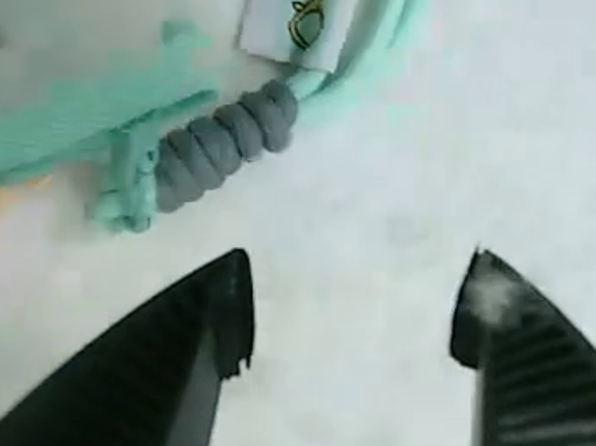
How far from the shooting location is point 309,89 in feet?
0.690

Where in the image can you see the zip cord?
[213,152]

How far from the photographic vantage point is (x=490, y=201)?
0.221 meters

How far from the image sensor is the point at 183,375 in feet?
0.359

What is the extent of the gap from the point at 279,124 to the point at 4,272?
0.262ft

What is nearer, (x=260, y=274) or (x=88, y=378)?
(x=88, y=378)

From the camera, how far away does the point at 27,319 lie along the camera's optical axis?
20.5 centimetres

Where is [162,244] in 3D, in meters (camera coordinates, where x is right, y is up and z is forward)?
(-0.036, -0.006, 0.211)

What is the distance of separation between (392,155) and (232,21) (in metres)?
0.058

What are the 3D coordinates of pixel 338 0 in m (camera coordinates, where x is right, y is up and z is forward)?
(0.011, 0.060, 0.208)

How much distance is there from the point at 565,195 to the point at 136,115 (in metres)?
0.122

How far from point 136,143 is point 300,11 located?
0.187 feet

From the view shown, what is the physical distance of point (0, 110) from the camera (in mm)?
201

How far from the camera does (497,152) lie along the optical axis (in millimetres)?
221

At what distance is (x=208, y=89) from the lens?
20.7cm

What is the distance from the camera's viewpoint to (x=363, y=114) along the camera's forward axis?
0.713ft
